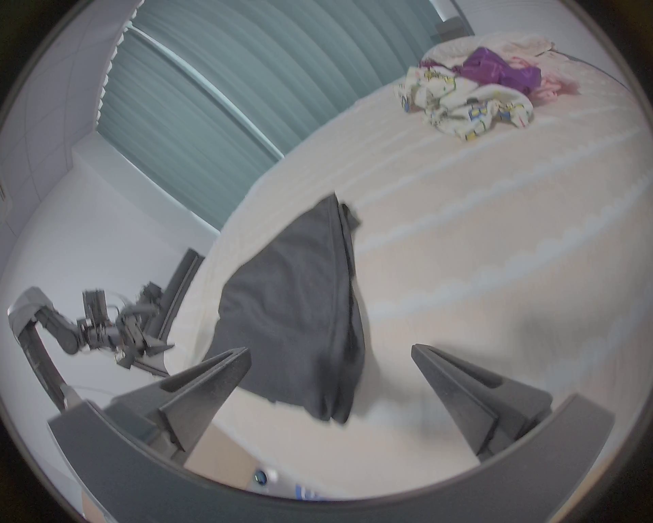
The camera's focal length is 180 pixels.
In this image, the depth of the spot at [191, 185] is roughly 172 centimeters.
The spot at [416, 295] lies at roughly 13 centimeters from the camera.
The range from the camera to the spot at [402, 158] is 23 centimeters.
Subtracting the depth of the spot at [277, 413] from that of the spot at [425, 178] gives 5 centimeters.
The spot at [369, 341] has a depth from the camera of 13 centimeters.
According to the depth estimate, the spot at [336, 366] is 13 centimeters from the camera.
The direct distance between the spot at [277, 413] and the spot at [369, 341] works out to 12 centimeters.
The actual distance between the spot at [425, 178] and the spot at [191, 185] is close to 248 centimeters.
